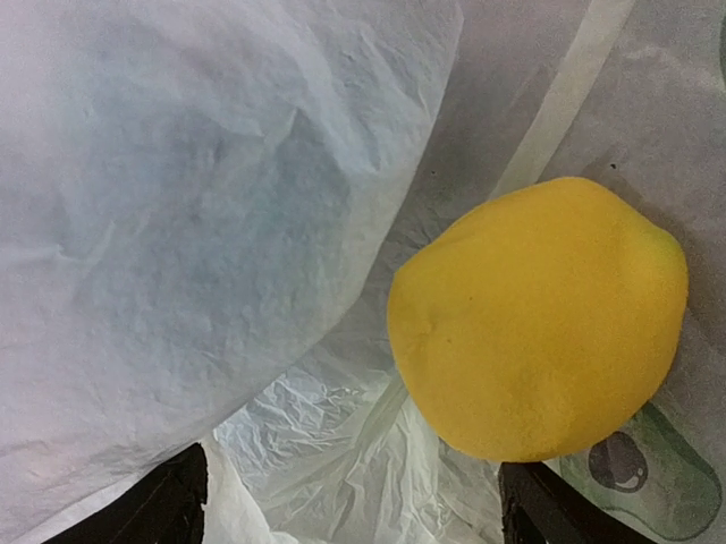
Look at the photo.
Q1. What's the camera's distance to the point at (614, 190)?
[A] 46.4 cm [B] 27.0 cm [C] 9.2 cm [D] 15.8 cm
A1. C

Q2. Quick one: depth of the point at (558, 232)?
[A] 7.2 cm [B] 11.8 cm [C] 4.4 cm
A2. A

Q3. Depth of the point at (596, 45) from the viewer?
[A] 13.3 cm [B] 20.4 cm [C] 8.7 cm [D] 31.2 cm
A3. C

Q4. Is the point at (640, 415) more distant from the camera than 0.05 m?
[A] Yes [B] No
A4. A

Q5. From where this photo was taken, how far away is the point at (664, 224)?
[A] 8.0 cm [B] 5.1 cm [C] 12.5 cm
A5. A

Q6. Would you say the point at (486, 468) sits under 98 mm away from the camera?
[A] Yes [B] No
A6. B

